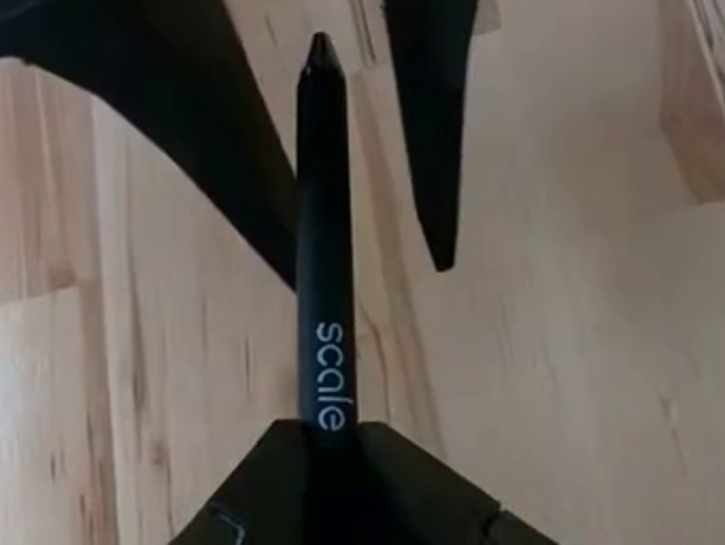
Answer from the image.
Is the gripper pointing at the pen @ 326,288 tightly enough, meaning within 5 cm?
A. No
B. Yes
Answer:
B
